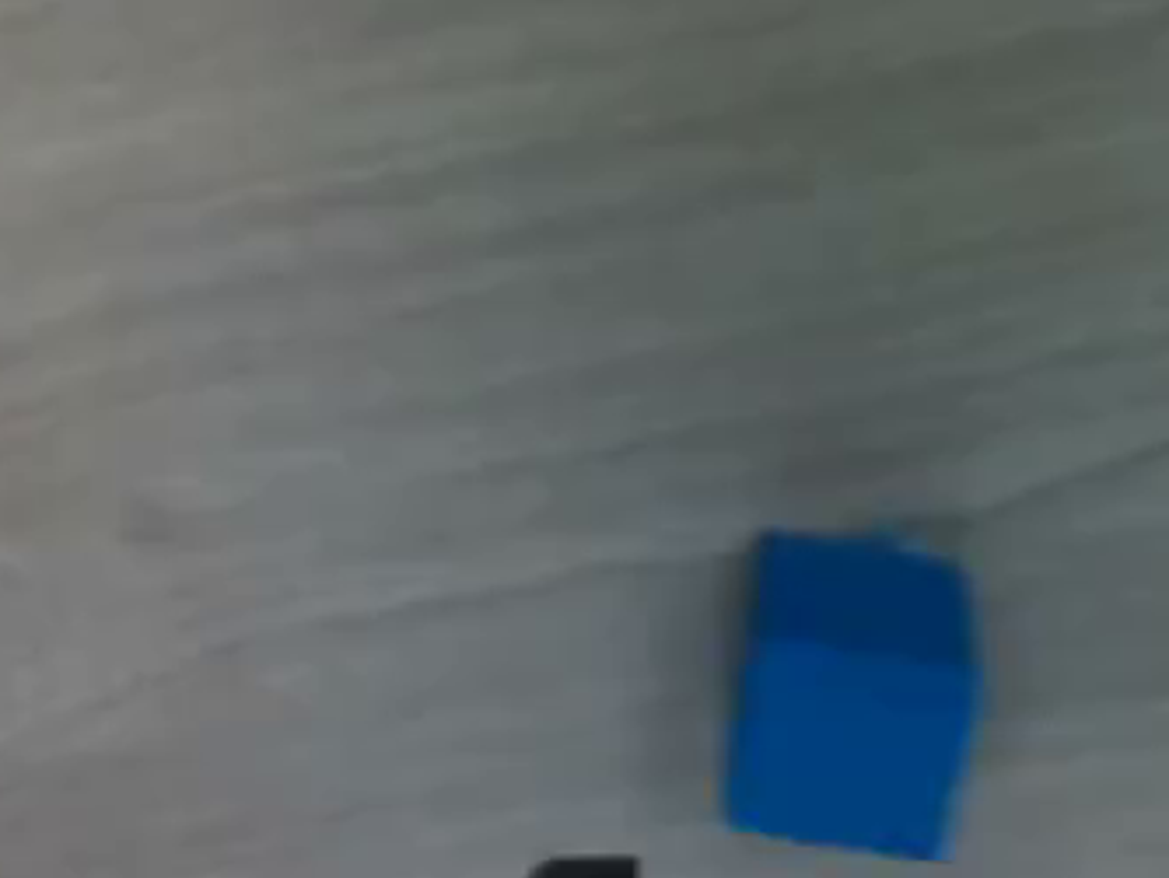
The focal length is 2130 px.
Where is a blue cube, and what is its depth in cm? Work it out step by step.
Position in the image: (859, 683)
Edge pixels: (840, 845), (877, 540)
Apparent size = √((877 − 840)² + (845 − 540)²) = 307 px
True size ≈ 3.7 cm
Depth = focal length × true size ÷ apparent size = 2130 × 3.7 ÷ 307 = 25.7 cm
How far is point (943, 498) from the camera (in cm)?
25.9
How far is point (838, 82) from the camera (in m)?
0.244
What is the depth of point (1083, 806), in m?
0.271
